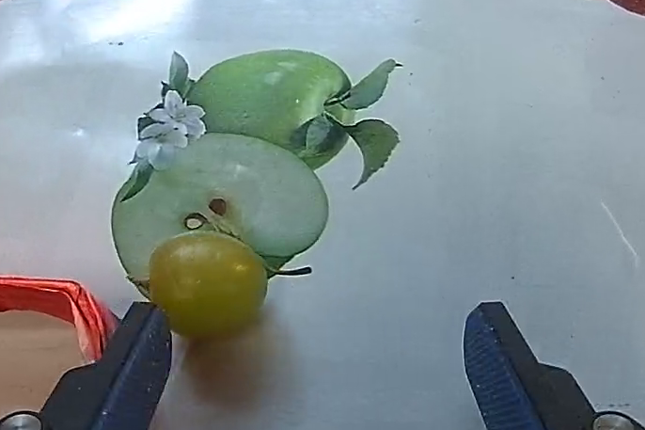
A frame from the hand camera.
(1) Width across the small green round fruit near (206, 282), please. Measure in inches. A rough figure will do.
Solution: 1
